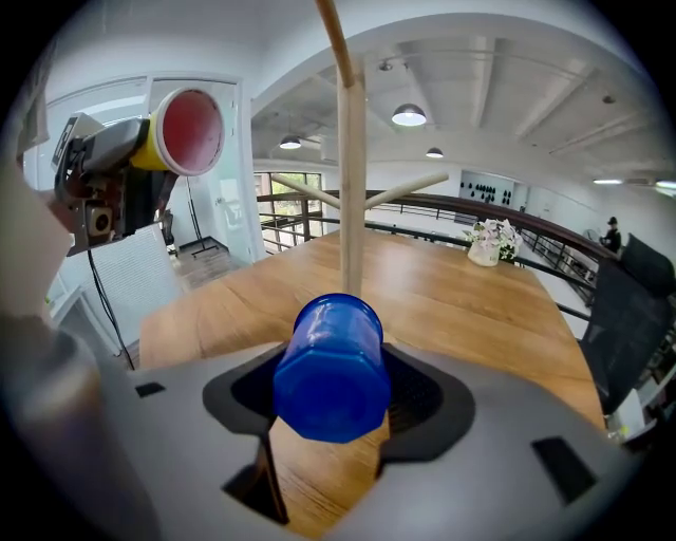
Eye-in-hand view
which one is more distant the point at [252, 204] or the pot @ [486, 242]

point at [252, 204]

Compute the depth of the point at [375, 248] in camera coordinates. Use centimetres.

63.7

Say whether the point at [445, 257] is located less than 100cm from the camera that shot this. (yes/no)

Yes

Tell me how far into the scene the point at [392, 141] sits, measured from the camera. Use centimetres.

478.5

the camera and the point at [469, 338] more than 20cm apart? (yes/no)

Yes

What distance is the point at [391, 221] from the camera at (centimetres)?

615.4

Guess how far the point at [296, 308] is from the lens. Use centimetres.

32.5

